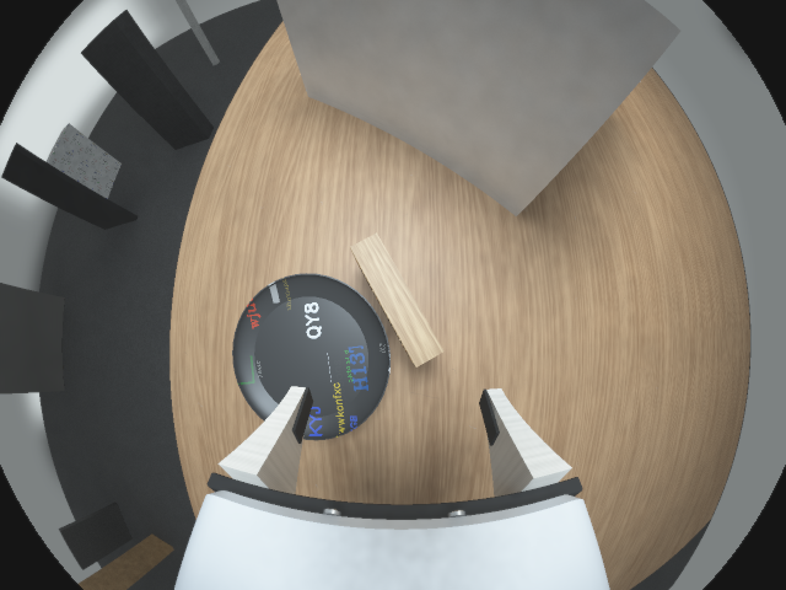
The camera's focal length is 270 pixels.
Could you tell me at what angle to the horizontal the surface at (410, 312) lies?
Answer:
0 degrees
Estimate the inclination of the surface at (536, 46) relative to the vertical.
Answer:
0 degrees
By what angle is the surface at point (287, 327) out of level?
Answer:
0 degrees
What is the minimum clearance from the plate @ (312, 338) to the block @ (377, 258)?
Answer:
5 millimetres
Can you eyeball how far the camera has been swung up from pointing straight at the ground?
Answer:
9 degrees
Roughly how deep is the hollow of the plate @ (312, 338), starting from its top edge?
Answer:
11 millimetres
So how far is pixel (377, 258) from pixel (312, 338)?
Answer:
96 millimetres
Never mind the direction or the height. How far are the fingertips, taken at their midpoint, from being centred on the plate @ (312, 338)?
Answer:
76 millimetres
